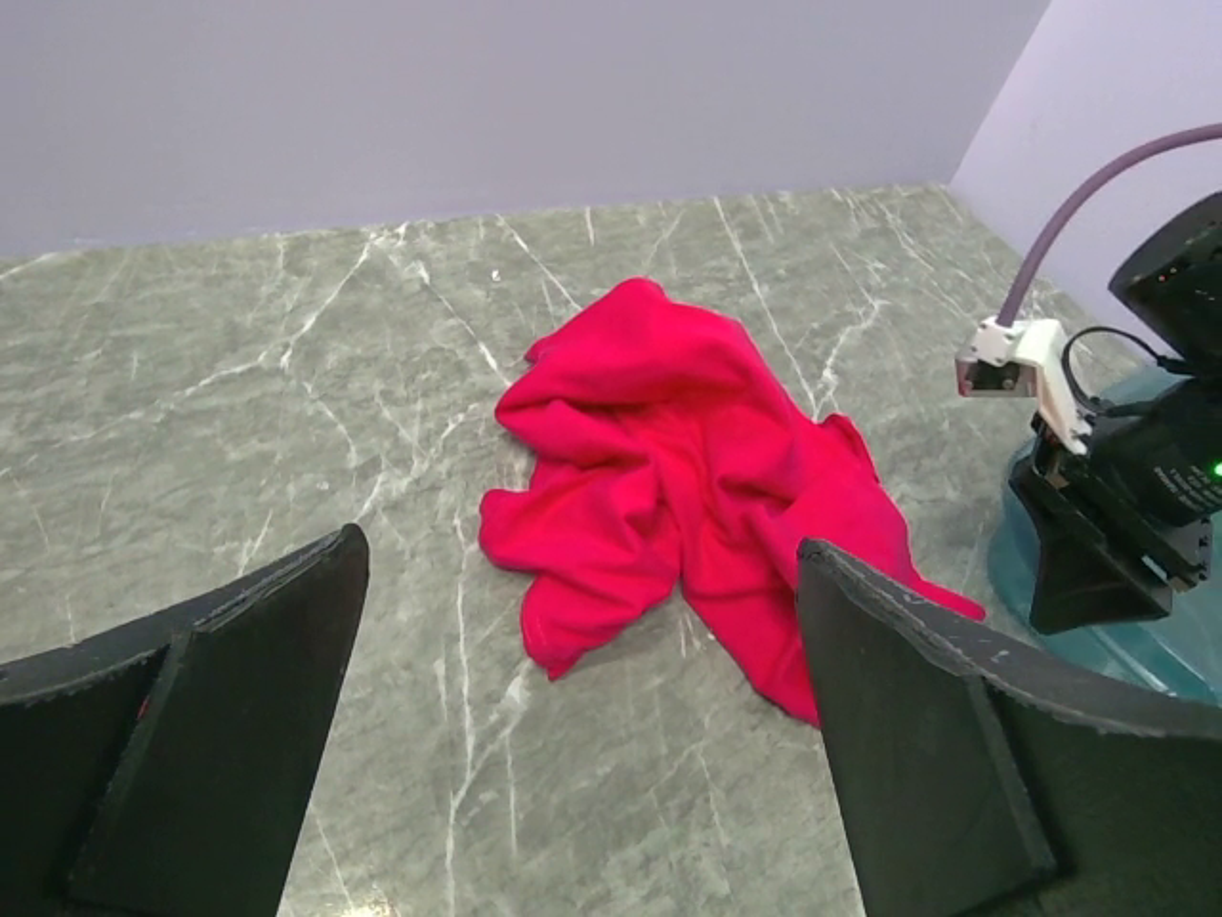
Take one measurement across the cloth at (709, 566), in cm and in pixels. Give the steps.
Physical size ≈ 29.5 cm
Opposite edges: (550, 337), (816, 720)
Size in the image = sqrt((816 - 550)^2 + (720 - 337)^2) = 466 px
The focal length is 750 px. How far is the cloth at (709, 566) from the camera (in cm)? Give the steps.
Depth = focal length * physical size / size in the image = 750 * 29.5 / 466 = 47.5 cm
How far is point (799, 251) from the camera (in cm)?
75.0
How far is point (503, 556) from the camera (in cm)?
43.7
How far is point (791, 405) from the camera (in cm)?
49.3
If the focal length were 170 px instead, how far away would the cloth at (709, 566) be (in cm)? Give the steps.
Depth = focal length * physical size / size in the image = 170 * 29.5 / 466 = 10.8 cm
